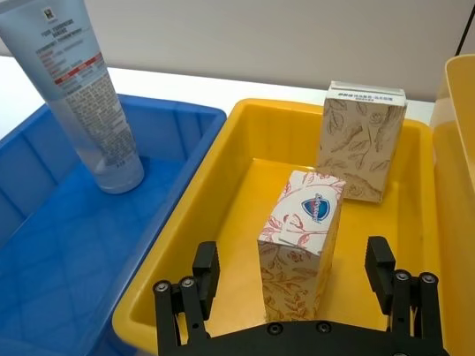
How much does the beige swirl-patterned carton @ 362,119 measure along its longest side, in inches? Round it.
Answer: 4in
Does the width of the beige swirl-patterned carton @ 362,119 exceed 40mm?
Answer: yes
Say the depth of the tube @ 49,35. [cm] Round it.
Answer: 24cm
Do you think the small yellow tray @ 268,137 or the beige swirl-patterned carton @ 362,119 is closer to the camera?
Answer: the beige swirl-patterned carton
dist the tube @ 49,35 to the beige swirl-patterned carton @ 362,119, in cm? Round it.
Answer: 24cm
